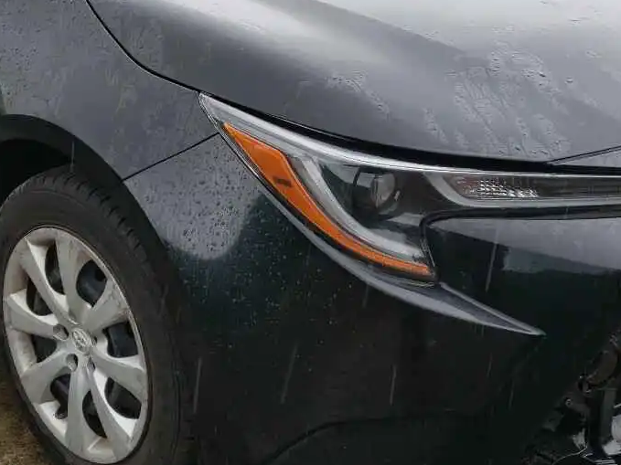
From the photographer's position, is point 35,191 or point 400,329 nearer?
point 400,329

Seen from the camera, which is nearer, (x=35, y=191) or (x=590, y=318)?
(x=590, y=318)

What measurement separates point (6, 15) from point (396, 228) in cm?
103

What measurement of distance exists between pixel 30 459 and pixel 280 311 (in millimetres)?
1022

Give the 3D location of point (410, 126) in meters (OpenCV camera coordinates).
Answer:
(0.16, -0.18, 1.94)

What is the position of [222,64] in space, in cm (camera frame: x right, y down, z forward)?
(-16, -30, 207)

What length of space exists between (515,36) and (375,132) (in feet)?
1.45

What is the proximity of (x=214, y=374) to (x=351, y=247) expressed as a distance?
0.37 metres

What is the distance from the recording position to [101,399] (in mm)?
2366

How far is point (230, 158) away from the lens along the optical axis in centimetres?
200

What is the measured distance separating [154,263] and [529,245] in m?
0.66

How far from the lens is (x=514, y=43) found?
2173 millimetres

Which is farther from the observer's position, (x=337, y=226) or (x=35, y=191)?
(x=35, y=191)

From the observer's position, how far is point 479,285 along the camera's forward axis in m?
1.89

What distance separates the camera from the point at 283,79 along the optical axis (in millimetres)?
2007

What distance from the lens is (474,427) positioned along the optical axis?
195 cm

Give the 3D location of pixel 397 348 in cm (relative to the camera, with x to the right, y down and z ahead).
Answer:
(14, 18, 191)

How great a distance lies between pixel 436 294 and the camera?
74.5 inches

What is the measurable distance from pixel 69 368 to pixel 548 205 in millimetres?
1074

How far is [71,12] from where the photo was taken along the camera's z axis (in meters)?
2.30

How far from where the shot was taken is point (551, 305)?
189 centimetres
